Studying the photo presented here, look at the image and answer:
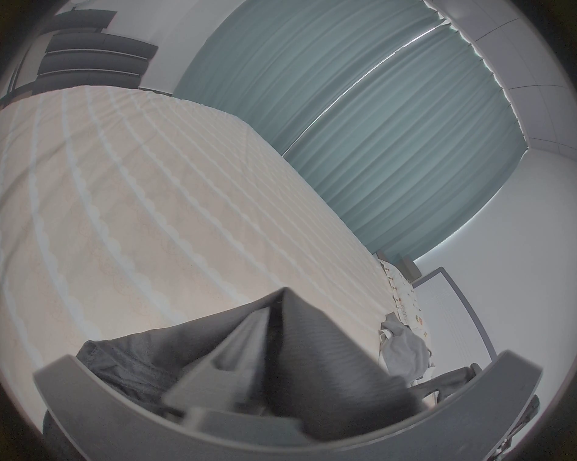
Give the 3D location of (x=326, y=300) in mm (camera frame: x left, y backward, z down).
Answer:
(-92, -358, 169)

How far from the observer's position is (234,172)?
425 mm

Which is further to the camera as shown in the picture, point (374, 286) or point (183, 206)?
point (374, 286)

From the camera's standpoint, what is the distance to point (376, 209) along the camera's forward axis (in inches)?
53.24

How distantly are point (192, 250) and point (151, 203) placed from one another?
0.098 metres

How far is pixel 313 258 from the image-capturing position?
0.438 m

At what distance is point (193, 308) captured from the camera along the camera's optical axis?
6.14 inches

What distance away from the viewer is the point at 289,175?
83.3 centimetres

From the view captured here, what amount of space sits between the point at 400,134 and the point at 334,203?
0.852 metres

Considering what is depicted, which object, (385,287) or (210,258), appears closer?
(210,258)

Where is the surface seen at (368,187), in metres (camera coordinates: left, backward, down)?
(-0.710, -1.293, -0.386)

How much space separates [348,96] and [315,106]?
291mm

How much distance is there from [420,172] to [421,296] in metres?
1.076

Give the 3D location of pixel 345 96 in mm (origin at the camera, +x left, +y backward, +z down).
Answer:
(-475, -1017, -1109)

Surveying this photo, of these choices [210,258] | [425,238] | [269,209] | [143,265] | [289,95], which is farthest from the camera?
[425,238]

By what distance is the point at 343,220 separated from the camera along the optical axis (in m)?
1.480

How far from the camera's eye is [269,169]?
26.36 inches

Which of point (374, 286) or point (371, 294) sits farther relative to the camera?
point (374, 286)

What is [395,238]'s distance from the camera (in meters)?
1.412

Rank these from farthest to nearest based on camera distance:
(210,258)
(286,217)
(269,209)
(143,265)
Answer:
(286,217)
(269,209)
(210,258)
(143,265)

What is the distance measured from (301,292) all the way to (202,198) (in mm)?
273

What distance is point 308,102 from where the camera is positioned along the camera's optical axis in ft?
3.646

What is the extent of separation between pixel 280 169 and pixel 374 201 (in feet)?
3.261
